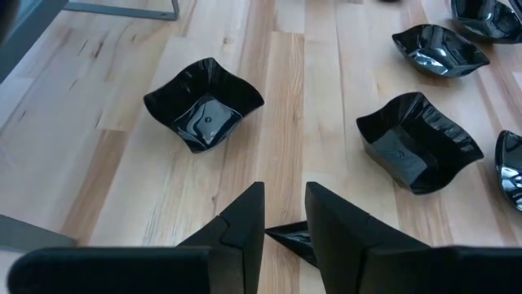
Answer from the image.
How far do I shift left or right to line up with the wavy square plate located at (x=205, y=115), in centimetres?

left by 7.0

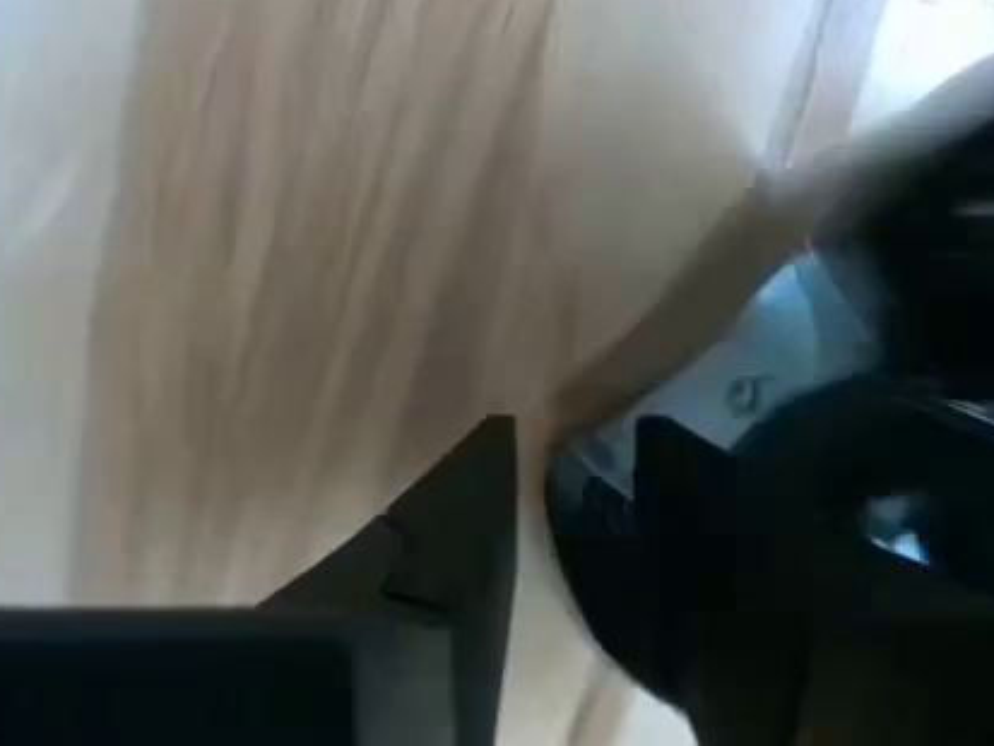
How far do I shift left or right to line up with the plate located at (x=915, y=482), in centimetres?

right by 6.5

